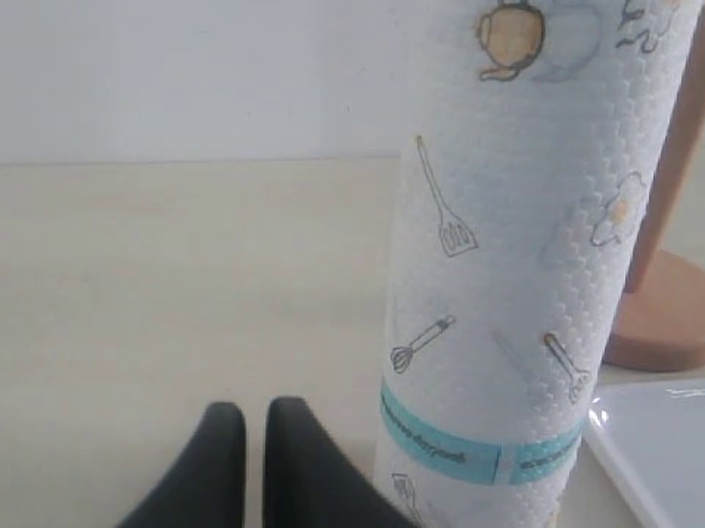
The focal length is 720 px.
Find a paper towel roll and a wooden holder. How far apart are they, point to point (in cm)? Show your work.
Paper towel roll: at (547, 73), depth ≈ 19.2 cm
Wooden holder: at (673, 320), depth ≈ 42.4 cm
Difference in the image plane ≈ 18.1 cm
Depth difference = 42.4 - 19.2 = 23.2 cm
Straight-line distance = √(difference in the image plane² + depth difference²) = √(18.1² + 23.2²) = 29.4 cm
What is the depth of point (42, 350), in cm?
43.4
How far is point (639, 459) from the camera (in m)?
0.359
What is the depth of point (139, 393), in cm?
40.2
